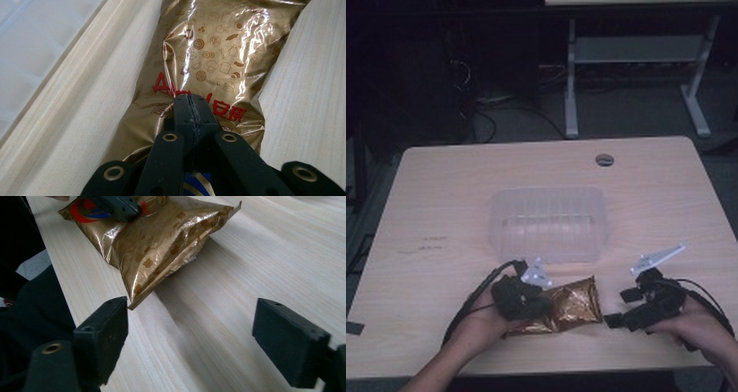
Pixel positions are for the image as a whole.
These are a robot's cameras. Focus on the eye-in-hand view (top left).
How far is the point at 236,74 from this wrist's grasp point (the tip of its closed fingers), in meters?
0.037

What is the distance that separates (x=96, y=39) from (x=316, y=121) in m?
0.176

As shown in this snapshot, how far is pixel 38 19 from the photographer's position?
14.3cm

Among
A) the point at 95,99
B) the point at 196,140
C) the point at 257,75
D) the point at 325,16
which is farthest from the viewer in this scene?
the point at 325,16

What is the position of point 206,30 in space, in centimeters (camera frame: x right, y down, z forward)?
(1.8, -3.7, 9.7)

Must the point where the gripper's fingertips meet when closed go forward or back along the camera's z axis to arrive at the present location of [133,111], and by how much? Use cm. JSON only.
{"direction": "back", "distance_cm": 1.9}

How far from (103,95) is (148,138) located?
0.061 m

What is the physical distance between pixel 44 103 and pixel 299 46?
201 millimetres

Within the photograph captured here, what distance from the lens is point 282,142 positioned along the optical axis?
12.2cm

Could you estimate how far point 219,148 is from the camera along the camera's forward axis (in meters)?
0.064

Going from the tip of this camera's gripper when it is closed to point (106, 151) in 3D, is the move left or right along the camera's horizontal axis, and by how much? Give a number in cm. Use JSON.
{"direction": "left", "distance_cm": 5.3}

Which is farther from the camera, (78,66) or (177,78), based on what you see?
(78,66)

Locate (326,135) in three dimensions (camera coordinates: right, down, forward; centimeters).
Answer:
(10.9, 2.6, 12.4)

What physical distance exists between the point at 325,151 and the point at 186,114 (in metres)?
0.111

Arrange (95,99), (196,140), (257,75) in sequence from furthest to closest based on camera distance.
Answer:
1. (95,99)
2. (257,75)
3. (196,140)

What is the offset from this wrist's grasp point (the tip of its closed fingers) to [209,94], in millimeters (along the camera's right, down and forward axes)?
(10, -9, -19)

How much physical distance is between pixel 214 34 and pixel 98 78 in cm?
8.7

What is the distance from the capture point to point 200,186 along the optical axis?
3.03 inches

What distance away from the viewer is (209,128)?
75 mm

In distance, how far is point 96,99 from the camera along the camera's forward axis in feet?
0.413

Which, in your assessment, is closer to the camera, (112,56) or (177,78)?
(177,78)

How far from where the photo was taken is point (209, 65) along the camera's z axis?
3.75 inches

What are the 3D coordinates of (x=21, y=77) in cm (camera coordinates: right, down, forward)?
(-11.0, -1.5, 12.7)

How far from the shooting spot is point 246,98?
9.3 cm

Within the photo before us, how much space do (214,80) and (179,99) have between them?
22 mm

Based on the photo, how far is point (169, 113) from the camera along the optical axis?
9.0 cm

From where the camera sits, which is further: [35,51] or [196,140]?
[35,51]
